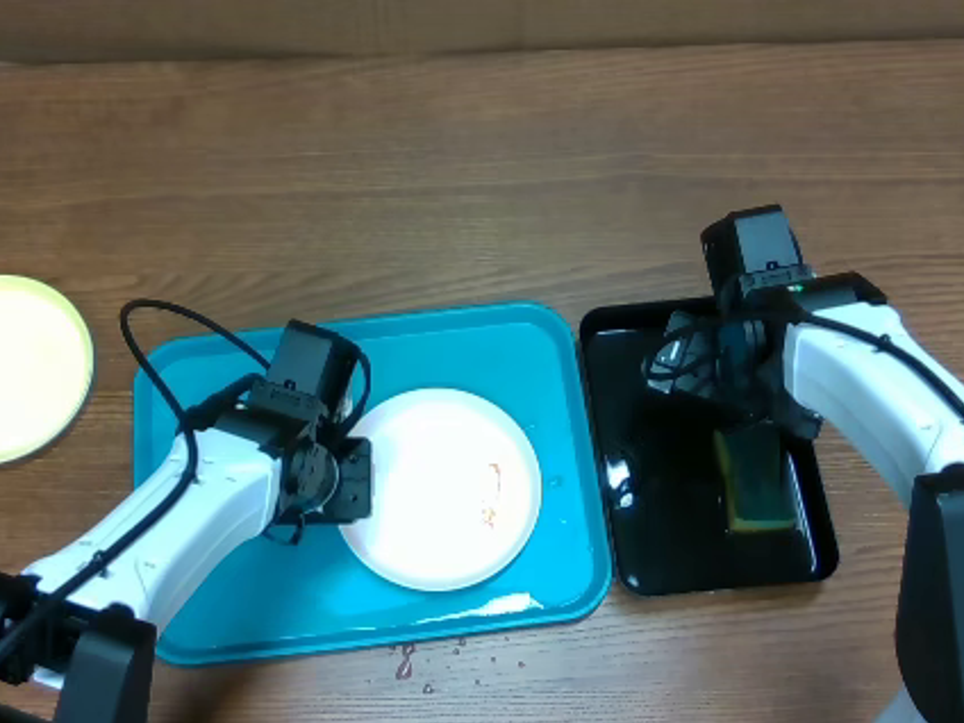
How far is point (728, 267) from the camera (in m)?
0.745
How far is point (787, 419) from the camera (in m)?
0.823
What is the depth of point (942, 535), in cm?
46.3
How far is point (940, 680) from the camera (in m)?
0.488
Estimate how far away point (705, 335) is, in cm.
84.1
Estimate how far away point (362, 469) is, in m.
0.810
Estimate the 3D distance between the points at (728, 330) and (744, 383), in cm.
7.8
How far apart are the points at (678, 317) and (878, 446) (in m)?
0.322
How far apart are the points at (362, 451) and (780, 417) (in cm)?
33.3
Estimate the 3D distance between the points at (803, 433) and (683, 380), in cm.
10.7
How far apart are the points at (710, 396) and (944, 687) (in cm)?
37.6
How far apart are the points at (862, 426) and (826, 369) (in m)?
0.046
